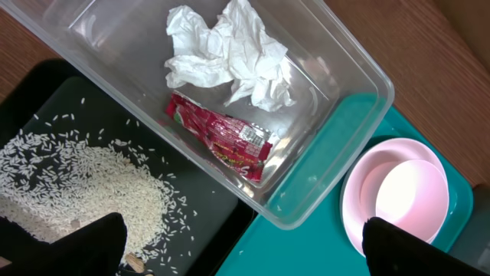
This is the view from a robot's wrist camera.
Input: Forward distance along the gripper's axis, fingertips to the tray at (314, 248)? No need to be exact. Use a full sentence.
Output: Looking down the gripper's axis, the fingertips are behind the tray at (314, 248) by 18 cm.
Input: Estimate the vertical offset, in the tool frame, from the end-effector axis to the white napkin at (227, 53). No need to be exact. Use a full sentence.
Output: On the wrist cam picture, the white napkin is away from where the fingers aim, vertically, by 4 cm up.
Input: Does the robot need to move its hand up or down, as its camera sees things, to point at the tray at (314, 248)? Use a full sentence.
Output: In the wrist camera frame, the gripper points at the tray at (314, 248) by going down.
Input: How far must the jaws travel forward to reach the level of the red wrapper? No need to be exact. Use a full sentence.
Output: Only counting the approach direction, the red wrapper is forward of the fingertip plane by 20 cm.
Input: Relative to the hand, does the red wrapper fall on the left or right? Use a full sentence.
Output: For alignment with the red wrapper, the direction of travel is left.
Input: In the left-right direction, how far is the tray at (314, 248) from the fingers? No need to be exact. Use a full sentence.
Output: The left-right offset of the tray at (314, 248) with respect to the end effector is 10 cm to the right.
Input: To get my fingers lined up with the white napkin, which way and how far do I move sideways? No need to be exact. Use a full sentence.
Output: The left/right gap between the gripper fingers and the white napkin measures 2 cm to the left.
